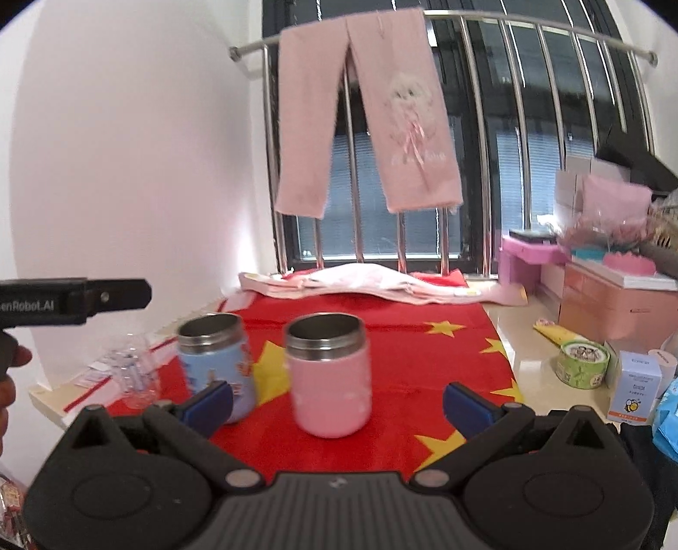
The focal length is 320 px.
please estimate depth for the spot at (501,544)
The spot at (501,544) sits about 3.1cm away.
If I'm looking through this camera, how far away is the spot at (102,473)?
I'd estimate 4.2cm.
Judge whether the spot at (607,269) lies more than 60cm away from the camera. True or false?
False
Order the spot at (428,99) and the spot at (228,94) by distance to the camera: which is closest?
The spot at (428,99) is closest.
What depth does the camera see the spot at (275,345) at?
55.8cm from the camera.
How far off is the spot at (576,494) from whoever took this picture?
I'd estimate 3.7cm.
